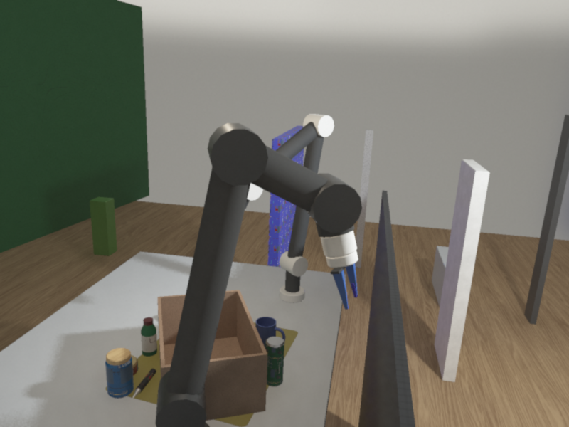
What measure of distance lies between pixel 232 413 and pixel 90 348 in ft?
1.826

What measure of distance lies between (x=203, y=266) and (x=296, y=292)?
0.943 m

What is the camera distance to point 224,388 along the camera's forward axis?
1.161 meters

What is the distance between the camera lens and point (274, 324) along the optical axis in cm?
150.8

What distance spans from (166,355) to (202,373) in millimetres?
481

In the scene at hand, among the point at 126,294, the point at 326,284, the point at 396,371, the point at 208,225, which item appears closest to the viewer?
the point at 396,371

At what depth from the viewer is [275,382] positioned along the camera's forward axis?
1.304 metres

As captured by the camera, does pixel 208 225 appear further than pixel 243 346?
No

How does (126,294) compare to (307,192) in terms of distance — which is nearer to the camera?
(307,192)

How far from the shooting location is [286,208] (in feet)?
8.925

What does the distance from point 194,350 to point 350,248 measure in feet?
1.295

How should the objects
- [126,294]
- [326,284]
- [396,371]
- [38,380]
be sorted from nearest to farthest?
[396,371] < [38,380] < [126,294] < [326,284]

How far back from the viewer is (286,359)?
1.447 metres

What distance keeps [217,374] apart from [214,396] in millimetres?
61

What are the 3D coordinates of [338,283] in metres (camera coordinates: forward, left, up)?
(1.018, -0.120, -0.154)

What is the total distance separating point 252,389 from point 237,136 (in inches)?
26.77

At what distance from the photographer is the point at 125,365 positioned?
47.97 inches

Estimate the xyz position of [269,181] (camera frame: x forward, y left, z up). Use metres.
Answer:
(0.918, 0.029, 0.063)

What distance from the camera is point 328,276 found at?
2.075 metres

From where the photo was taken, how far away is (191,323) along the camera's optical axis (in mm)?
956

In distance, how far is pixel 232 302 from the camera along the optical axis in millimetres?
1513

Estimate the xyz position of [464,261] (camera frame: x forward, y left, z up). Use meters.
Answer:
(2.529, -0.985, -0.262)

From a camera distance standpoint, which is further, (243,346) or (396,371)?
(243,346)
